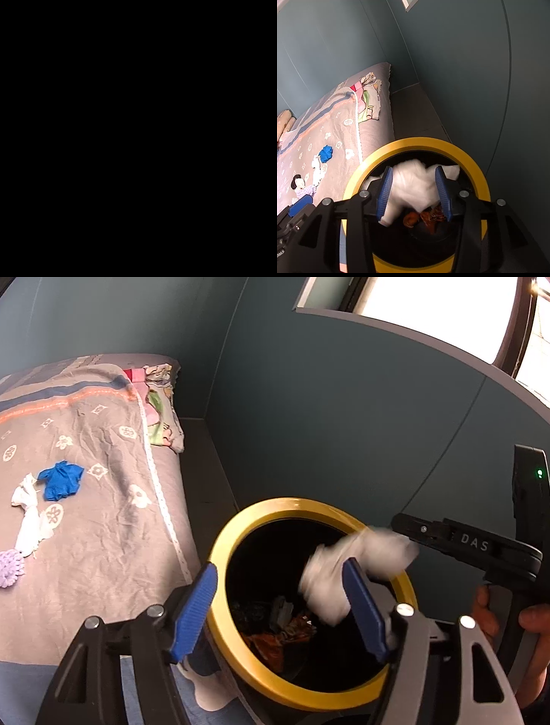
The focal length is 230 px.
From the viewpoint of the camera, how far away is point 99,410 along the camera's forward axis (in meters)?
0.394

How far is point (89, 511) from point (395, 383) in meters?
0.581

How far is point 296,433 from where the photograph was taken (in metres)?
0.674

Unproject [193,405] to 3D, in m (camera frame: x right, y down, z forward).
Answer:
(-0.600, -0.700, 1.540)

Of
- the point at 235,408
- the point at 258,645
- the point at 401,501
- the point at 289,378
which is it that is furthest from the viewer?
the point at 235,408

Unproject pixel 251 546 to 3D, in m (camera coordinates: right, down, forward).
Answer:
(-0.031, 0.059, 0.299)

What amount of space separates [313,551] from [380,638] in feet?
0.973

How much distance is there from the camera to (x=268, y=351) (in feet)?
2.623

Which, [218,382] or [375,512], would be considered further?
[218,382]

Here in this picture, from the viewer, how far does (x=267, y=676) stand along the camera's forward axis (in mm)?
147

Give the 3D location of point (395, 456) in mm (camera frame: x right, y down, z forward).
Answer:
(230, -86, 399)

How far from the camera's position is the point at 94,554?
227 millimetres

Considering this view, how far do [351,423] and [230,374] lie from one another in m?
0.987

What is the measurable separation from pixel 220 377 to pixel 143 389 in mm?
879

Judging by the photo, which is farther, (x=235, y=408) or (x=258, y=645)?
(x=235, y=408)

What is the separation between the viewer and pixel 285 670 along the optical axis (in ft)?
1.085

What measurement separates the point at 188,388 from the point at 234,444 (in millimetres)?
738

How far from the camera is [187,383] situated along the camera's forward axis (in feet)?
4.596

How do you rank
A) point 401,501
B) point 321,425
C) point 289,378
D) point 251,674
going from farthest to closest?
point 289,378 → point 321,425 → point 401,501 → point 251,674

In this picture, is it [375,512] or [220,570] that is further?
[375,512]

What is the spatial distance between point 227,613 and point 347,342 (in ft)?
1.981

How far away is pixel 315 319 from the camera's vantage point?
547 mm

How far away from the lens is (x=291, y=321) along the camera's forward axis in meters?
0.651
